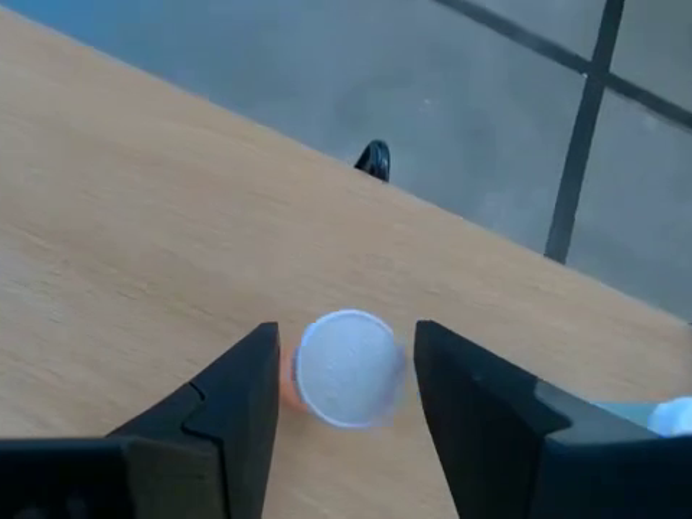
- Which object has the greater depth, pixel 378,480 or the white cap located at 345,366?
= pixel 378,480
